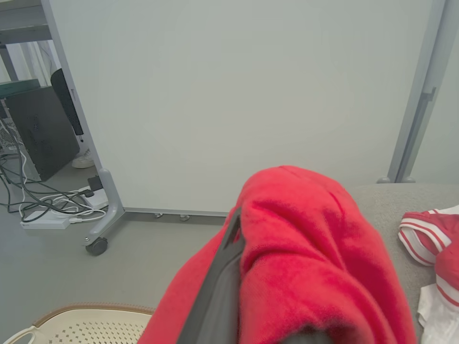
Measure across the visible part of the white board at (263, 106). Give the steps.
Actual size ≈ 92.7 cm
Edge pixels: (82, 106), (405, 106)
Size in the image = 405 - 82 = 323 px
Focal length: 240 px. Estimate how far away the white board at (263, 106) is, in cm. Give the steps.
Depth = focal length · actual size / size in the image = 240 · 92.7 / 323 = 68.9 cm
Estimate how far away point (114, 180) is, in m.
0.83
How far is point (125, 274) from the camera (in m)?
0.70
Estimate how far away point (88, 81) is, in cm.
66.9
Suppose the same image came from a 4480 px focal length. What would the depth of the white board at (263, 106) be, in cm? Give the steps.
Depth = focal length · actual size / size in the image = 4480 · 92.7 / 323 = 1285.7 cm
